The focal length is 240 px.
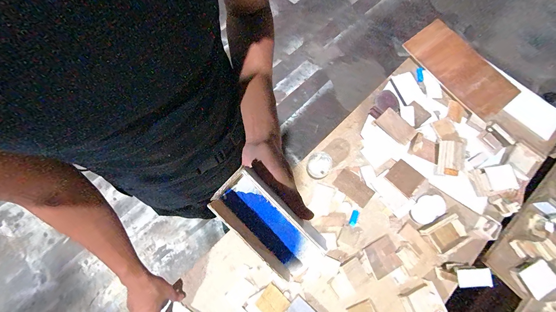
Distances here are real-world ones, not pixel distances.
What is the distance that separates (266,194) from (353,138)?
1.819 feet

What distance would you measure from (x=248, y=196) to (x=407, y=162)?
0.591 metres

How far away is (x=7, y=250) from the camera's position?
1.278m

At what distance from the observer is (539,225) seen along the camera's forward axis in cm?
62.2

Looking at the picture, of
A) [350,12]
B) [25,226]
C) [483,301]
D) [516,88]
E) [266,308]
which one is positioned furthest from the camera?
[350,12]

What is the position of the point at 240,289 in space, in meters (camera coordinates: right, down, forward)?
(-0.095, 0.338, 0.602)

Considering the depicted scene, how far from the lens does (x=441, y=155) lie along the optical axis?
661 mm

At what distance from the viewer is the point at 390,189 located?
0.682 metres

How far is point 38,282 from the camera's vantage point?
50.15 inches

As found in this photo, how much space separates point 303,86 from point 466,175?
3.922ft

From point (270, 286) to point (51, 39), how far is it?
0.623 metres

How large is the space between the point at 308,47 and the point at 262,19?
1.641 metres

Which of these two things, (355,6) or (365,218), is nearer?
(365,218)

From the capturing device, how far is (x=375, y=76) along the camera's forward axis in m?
1.735

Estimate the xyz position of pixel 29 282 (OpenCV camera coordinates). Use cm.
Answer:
(-132.2, 67.3, 126.7)

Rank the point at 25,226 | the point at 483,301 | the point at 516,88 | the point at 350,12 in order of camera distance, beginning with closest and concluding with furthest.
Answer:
the point at 483,301
the point at 516,88
the point at 25,226
the point at 350,12

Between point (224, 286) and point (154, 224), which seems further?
point (154, 224)

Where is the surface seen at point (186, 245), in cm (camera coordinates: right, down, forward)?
(-51.7, 50.7, 135.1)

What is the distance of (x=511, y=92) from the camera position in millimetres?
754

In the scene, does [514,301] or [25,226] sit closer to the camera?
[514,301]

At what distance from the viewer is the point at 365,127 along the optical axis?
0.750 meters

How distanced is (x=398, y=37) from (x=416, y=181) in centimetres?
156.9

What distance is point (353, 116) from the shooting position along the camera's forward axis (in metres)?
0.764
